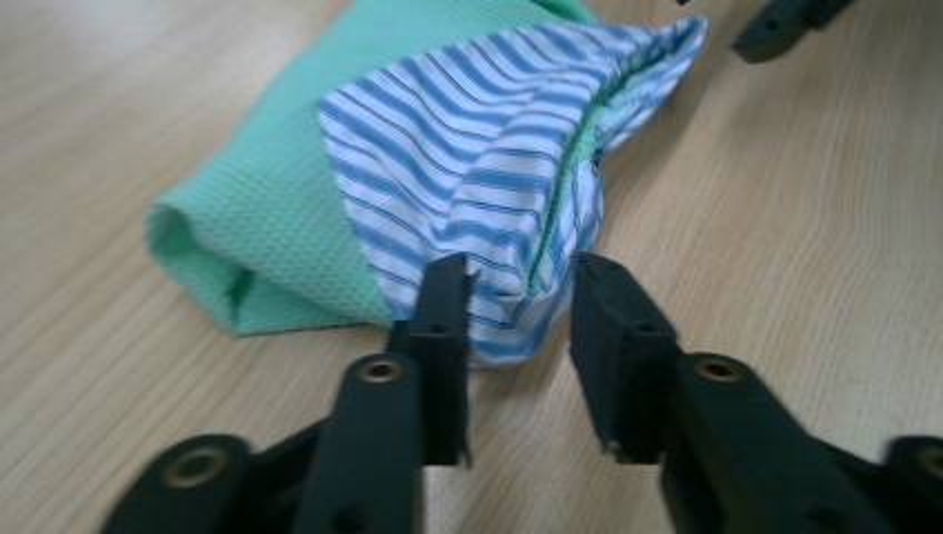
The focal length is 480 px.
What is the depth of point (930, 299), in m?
0.14
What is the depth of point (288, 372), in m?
0.14
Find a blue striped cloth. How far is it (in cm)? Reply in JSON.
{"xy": [472, 132], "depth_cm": 15.6}
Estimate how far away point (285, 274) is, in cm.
12.4
